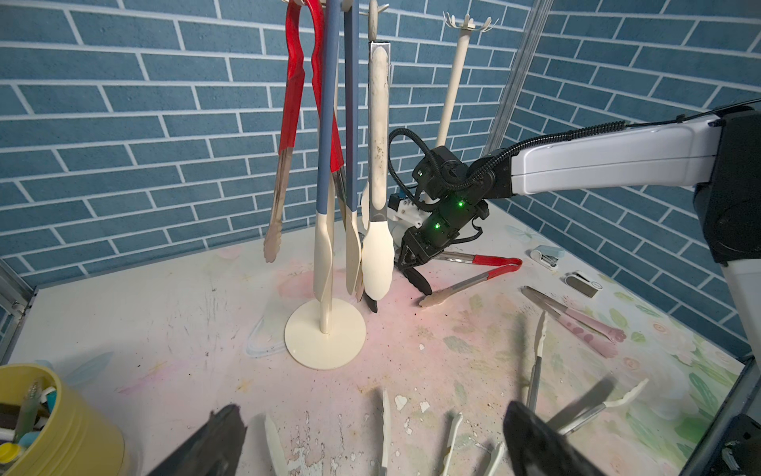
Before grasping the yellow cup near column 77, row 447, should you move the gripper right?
no
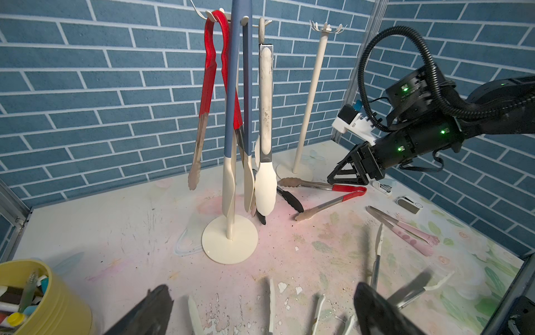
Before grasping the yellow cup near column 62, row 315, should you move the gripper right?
no
